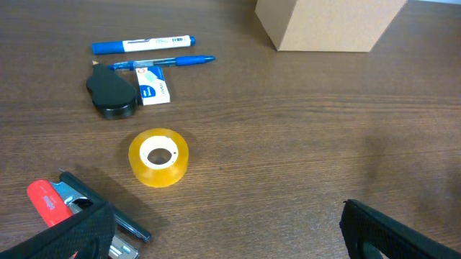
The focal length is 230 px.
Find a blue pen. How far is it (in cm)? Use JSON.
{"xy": [189, 60], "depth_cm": 32.1}
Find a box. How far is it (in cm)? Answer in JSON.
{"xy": [310, 25], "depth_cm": 36.0}
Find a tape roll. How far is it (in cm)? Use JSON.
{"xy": [157, 175], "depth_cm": 20.7}
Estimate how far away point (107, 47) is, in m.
0.307
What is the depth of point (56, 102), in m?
0.255
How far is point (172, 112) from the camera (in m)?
0.274
